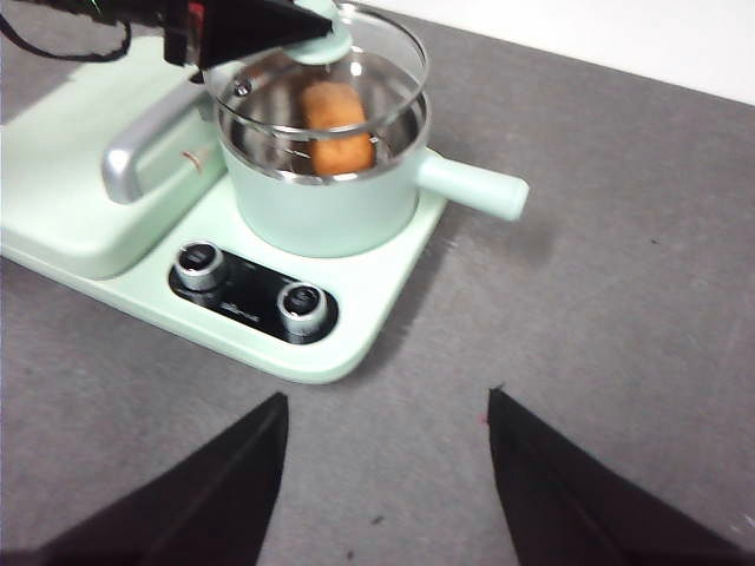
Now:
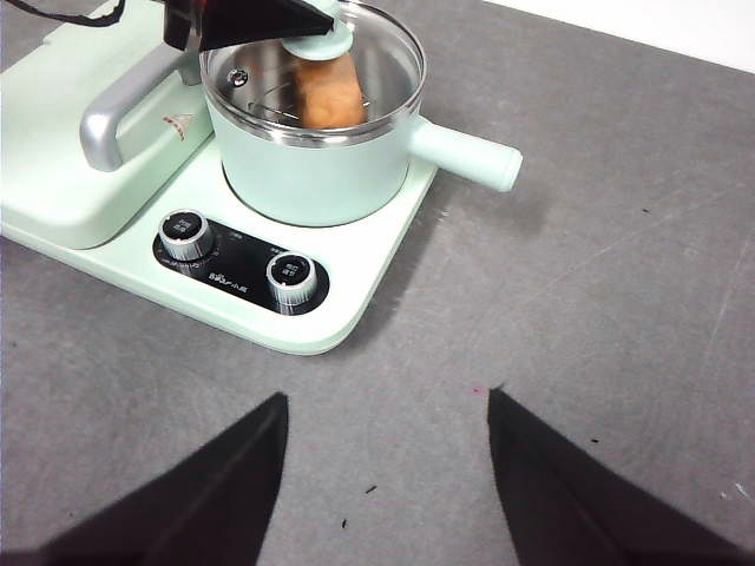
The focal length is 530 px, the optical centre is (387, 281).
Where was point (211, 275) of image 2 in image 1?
[223, 304]
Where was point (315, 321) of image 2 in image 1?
[324, 350]
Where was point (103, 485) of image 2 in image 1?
hidden
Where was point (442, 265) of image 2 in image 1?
[451, 295]
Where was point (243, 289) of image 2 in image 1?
[254, 318]
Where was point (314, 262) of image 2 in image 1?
[324, 292]
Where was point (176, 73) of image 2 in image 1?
[195, 111]
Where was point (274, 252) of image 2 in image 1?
[285, 283]
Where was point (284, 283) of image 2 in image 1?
[295, 313]
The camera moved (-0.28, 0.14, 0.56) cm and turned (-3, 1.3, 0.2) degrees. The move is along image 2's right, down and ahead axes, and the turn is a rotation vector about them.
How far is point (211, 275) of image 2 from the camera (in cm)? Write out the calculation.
Same point in image 1: (223, 304)
Lens distortion: small
With the camera's turn undone = (223, 304) rotated by (3, -1.3, -0.2) degrees = (210, 277)
Disparity in y = 277 − 275 = 2 px, too small to triangulate
Estimated depth ≈ 37.3 cm
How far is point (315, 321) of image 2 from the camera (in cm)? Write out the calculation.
Same point in image 1: (324, 350)
Lens distortion: small
With the camera's turn undone = (324, 350) rotated by (3, -1.3, -0.2) degrees = (312, 322)
Disparity in x = 312 − 315 = -3 px, too small to triangulate
Estimated depth ≈ 36.1 cm
